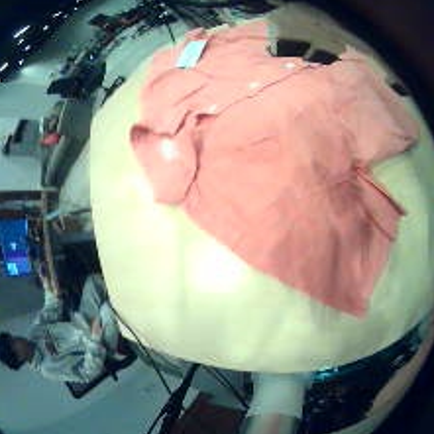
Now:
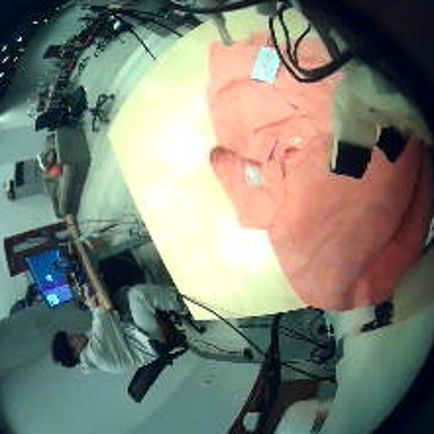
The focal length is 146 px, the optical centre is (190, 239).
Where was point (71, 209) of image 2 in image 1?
[56, 181]
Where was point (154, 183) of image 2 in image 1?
[107, 184]
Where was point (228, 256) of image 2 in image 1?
[155, 287]
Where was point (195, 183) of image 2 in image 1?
[139, 197]
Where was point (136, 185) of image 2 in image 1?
[94, 181]
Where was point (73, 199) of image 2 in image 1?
[60, 171]
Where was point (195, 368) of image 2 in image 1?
[137, 373]
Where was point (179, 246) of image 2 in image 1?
[115, 259]
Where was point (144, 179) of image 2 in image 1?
[101, 177]
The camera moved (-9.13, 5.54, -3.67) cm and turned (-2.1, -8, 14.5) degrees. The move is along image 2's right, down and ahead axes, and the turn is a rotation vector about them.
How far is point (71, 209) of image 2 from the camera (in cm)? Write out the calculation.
Match in image 1: (56, 181)
Lens distortion: too large to triangulate
Depth by eye ≈ 313.5 cm
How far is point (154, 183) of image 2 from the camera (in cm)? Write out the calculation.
Match in image 1: (107, 184)
Lens distortion: too large to triangulate
Depth by eye ≈ 38.7 cm
